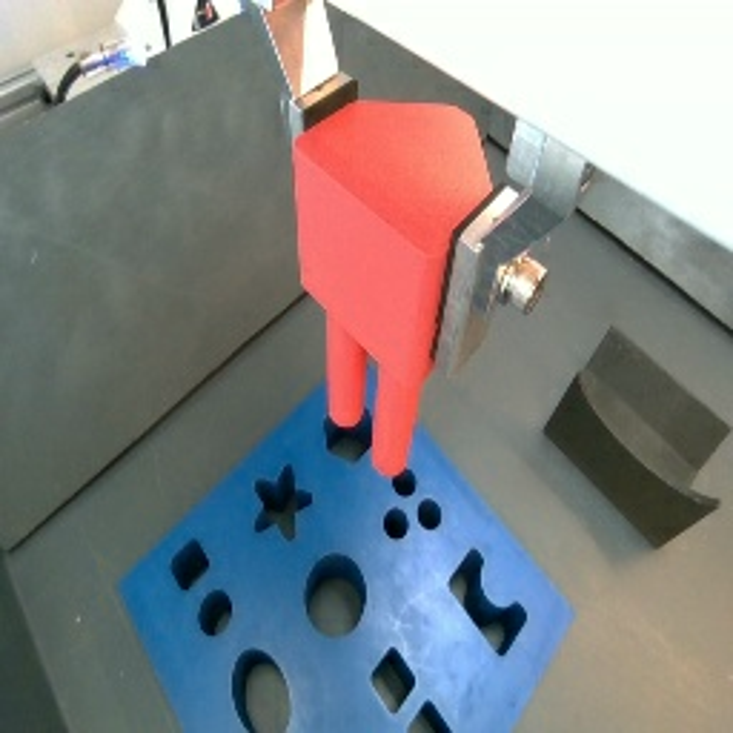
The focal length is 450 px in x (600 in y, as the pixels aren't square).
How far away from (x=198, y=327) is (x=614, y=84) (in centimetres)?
40.3

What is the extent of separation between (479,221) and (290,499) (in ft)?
1.058

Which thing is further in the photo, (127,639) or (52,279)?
(127,639)

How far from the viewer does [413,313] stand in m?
0.121

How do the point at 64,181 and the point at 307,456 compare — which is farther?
the point at 307,456

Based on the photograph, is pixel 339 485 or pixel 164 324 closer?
pixel 339 485

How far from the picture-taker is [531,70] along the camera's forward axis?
0.072 metres

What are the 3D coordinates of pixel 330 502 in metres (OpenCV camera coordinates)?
(-0.021, 0.077, 0.346)

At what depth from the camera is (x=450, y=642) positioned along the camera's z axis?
0.306 metres

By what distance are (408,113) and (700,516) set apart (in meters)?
0.348

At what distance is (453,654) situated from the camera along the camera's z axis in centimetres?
30.3

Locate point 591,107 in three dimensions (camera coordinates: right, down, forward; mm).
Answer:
(36, -30, 68)

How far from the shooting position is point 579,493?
0.409 meters

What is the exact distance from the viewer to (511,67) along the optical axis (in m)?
0.074

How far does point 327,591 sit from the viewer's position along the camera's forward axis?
0.364 metres

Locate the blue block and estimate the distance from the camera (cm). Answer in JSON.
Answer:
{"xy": [333, 594], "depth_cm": 36.3}

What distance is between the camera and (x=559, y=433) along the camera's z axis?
41.7 cm

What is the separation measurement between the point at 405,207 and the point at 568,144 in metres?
0.052
